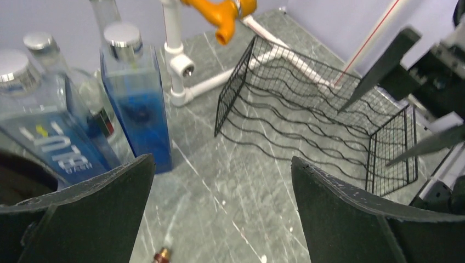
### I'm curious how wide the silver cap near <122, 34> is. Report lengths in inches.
approx. 1.3 in

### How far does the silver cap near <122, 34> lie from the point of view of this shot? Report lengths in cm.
approx. 23.1 cm

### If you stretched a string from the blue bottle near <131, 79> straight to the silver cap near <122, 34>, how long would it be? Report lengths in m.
approx. 0.045 m

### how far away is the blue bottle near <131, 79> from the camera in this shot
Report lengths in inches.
approx. 9.9 in

